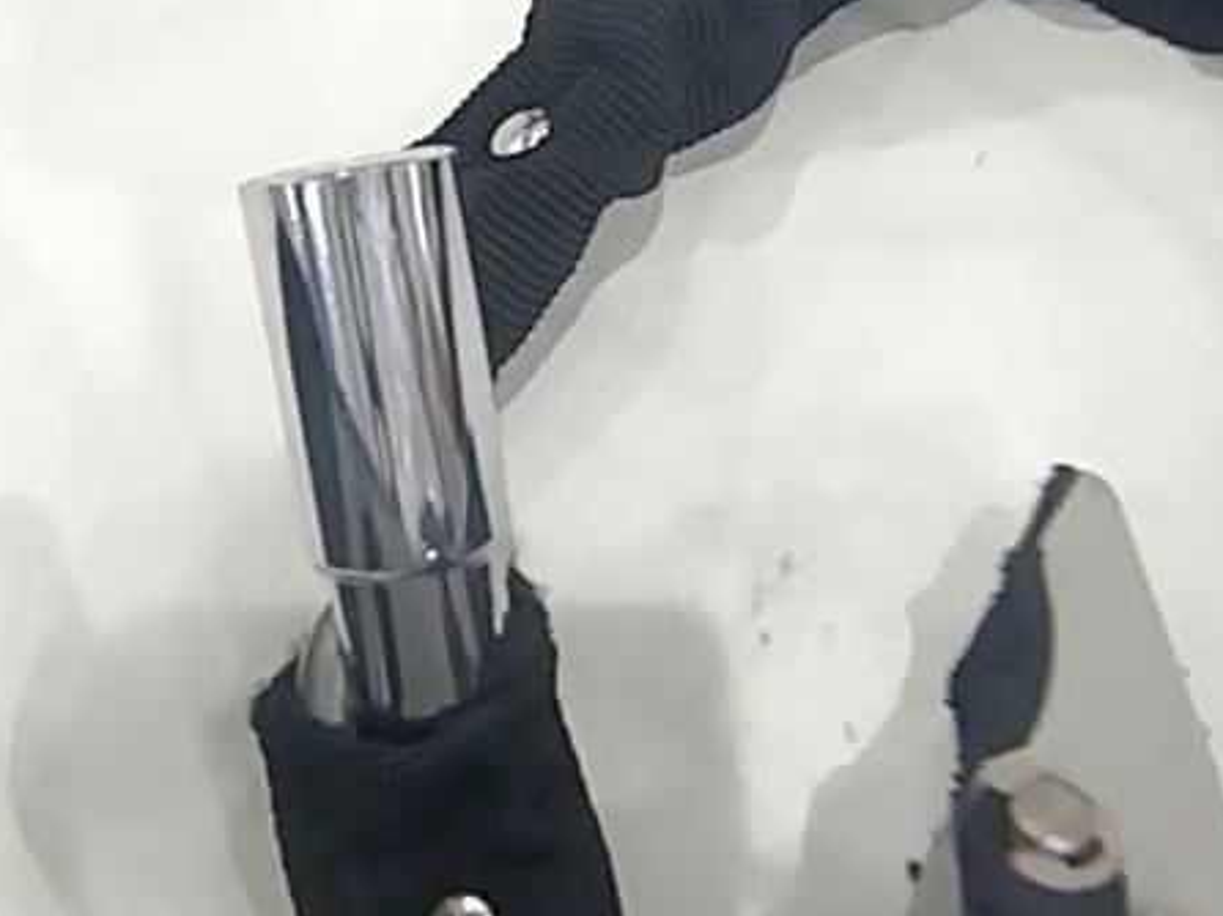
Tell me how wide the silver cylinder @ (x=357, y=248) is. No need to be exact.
Approx. 17 mm.
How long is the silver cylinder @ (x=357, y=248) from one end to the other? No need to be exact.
Approx. 46 mm.
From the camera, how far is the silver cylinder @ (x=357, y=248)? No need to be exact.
Approx. 106 mm.
